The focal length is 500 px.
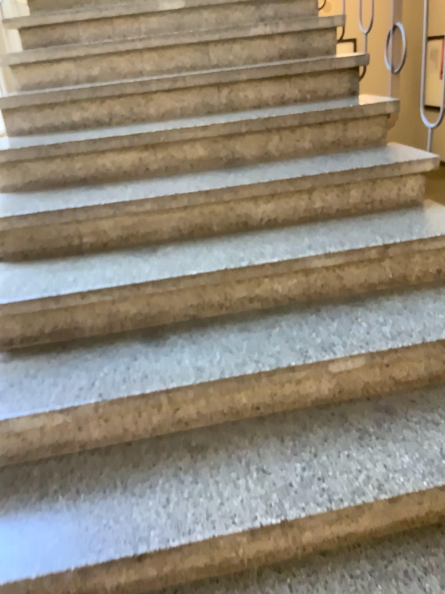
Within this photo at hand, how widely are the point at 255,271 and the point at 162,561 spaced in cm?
80

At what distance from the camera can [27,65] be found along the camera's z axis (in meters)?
2.34

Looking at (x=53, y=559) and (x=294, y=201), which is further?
(x=294, y=201)

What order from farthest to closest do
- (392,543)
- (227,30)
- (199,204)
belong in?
1. (227,30)
2. (199,204)
3. (392,543)

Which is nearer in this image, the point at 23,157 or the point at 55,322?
the point at 55,322

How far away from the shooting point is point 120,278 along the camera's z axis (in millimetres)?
1462

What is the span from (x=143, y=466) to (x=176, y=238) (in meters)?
0.80

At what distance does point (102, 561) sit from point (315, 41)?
2.22 m

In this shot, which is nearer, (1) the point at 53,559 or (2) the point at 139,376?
(1) the point at 53,559

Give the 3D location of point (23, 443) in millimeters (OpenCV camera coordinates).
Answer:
(-496, 381, 1253)

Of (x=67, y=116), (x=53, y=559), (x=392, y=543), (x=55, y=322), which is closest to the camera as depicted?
(x=53, y=559)

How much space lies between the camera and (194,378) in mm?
1262

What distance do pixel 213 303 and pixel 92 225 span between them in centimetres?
50

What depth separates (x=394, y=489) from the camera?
3.56ft

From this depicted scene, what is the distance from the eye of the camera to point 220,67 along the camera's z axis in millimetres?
2283

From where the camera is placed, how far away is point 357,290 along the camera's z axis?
5.15ft

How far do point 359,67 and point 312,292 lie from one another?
114 cm

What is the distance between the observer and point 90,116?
6.84ft

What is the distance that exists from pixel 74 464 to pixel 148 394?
10.2 inches

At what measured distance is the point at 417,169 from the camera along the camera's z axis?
1768mm

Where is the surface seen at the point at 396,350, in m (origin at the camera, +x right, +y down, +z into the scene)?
(0.46, 0.16, 1.31)

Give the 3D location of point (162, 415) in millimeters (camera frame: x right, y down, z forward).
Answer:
(-154, 324, 1300)

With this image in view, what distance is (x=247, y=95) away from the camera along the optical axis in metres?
2.16
